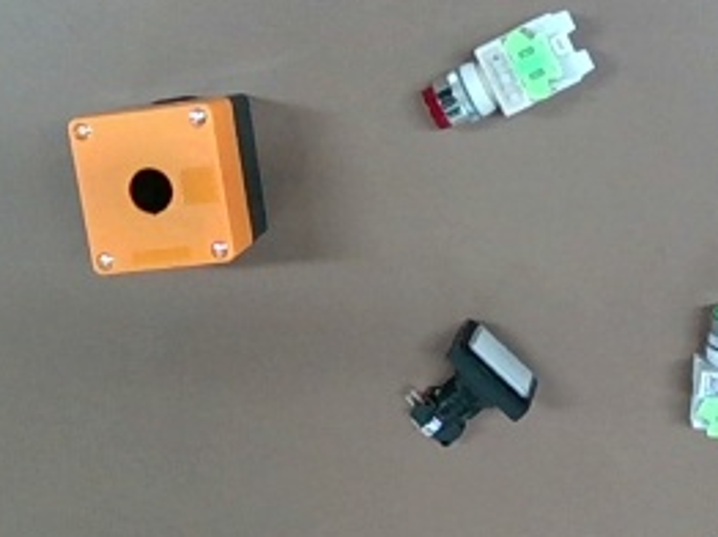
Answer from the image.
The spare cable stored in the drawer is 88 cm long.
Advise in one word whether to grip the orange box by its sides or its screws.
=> Sides
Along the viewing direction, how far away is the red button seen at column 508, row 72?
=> 20.0 inches
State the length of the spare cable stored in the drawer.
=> 88 cm
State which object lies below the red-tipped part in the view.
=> The black part with a pale rectangular top
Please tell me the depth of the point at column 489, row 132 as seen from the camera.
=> 21.4 inches
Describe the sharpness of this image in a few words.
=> Slightly soft and grainy
